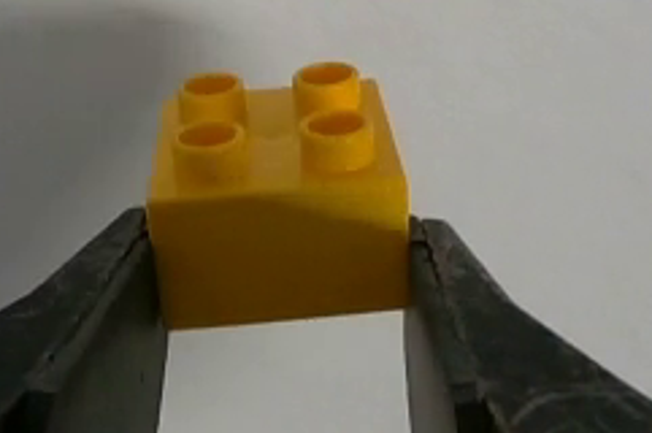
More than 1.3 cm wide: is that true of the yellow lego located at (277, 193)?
Yes
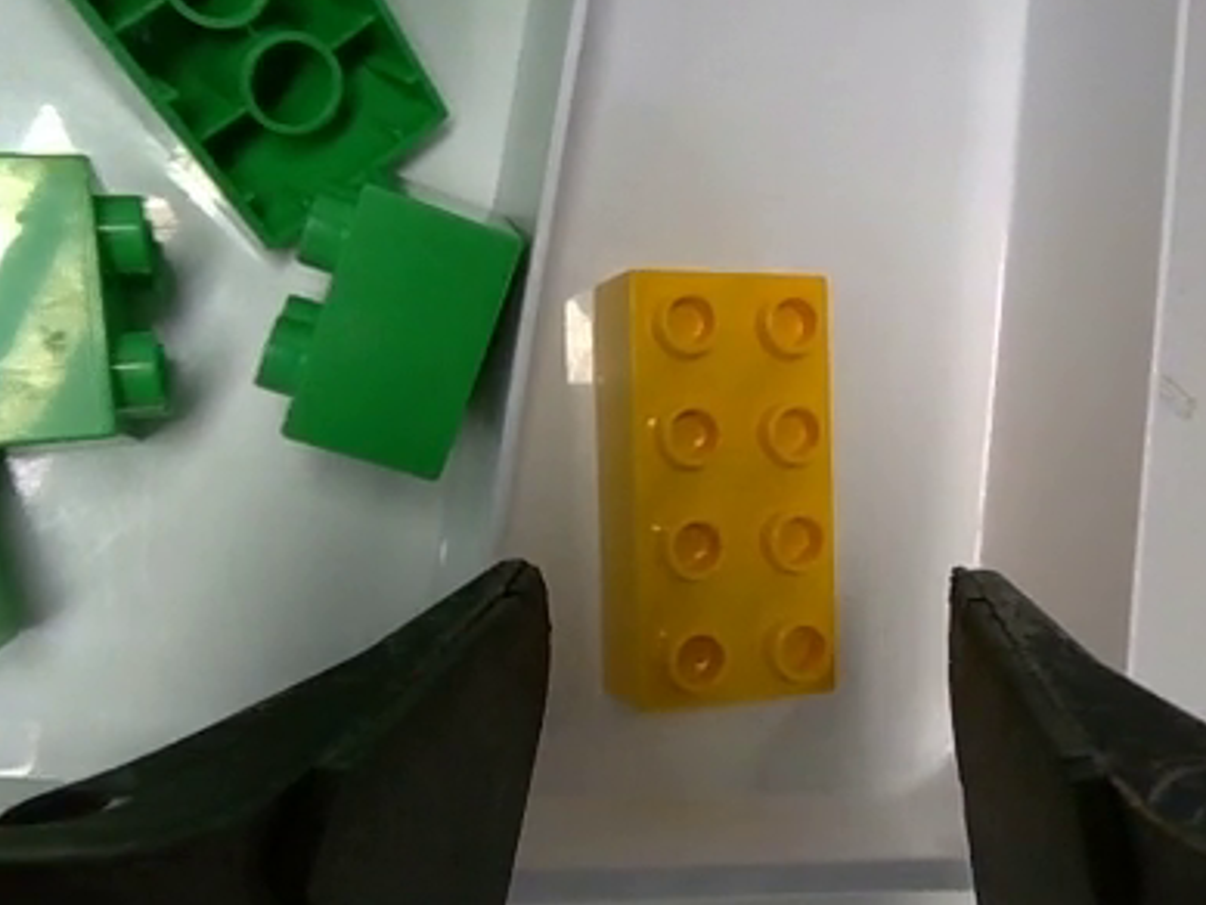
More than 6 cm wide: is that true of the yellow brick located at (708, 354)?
No
